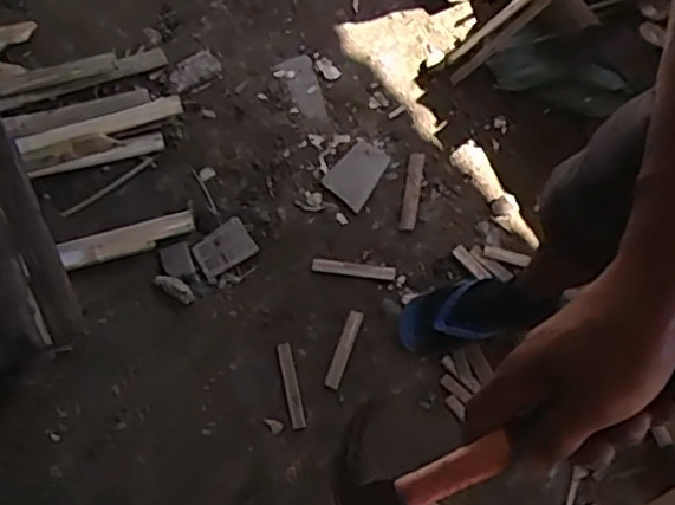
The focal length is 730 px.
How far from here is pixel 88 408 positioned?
3.862 feet

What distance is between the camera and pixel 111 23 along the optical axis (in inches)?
55.14

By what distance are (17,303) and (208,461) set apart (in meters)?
0.389

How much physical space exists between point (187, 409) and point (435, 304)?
1.479 feet

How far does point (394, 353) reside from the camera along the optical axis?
1222 millimetres

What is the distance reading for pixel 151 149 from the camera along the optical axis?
1.347 meters

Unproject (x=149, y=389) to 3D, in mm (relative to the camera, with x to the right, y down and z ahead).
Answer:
(-311, 227, 1198)

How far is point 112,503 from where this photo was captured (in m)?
1.137

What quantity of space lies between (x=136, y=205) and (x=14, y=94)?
11.56 inches

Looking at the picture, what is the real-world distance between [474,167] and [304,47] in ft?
1.346

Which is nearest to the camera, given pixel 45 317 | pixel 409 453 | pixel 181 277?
pixel 45 317

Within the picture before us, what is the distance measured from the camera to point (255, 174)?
1.344 meters

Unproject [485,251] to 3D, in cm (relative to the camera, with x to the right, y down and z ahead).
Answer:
(25.4, -0.2, 125.1)

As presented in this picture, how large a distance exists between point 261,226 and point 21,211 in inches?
16.19

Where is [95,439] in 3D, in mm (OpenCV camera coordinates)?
(-390, 300, 1163)

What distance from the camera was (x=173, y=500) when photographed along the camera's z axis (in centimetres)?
114.6

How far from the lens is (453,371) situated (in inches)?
47.35

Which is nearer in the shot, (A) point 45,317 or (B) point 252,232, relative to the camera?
(A) point 45,317

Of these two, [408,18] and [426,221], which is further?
[408,18]

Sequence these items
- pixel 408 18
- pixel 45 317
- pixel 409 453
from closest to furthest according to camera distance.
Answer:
pixel 45 317 < pixel 409 453 < pixel 408 18

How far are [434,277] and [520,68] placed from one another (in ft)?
1.387

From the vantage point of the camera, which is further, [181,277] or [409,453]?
[181,277]

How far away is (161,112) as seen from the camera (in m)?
1.320
